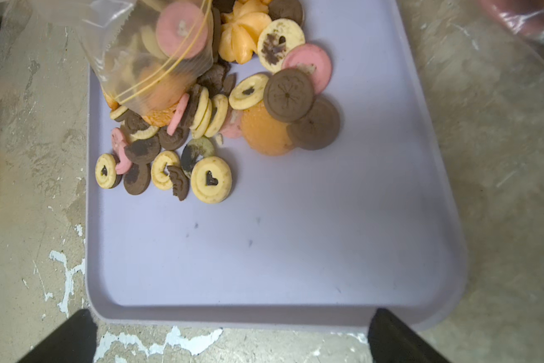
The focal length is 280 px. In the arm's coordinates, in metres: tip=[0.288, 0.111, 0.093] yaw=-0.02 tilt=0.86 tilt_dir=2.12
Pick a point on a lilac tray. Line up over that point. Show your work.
Lilac tray: at (331, 238)
Spot straight below the gripper: (305, 290)
Error right in the image ≈ 0.016 m
Error up in the image ≈ 0.026 m
Image right, in the arm's axes = (cos(yaw), sin(yaw)) = (cos(-0.02), sin(-0.02)) = (1.000, -0.020)
Image up, in the arm's axes = (-sin(yaw), cos(yaw)) = (0.020, 1.000)
Move = error right · image right + error up · image up = 0.016 · (1.000, -0.020) + 0.026 · (0.020, 1.000) = (0.017, 0.026) m
Goal = tip + move = (0.288, 0.111) + (0.017, 0.026) = (0.305, 0.137) m
Length of the move = √(0.017² + 0.026²) = 0.031 m
Lined up to begin with (within 0.02 m)? 0.031 ≥ 0.02, so no
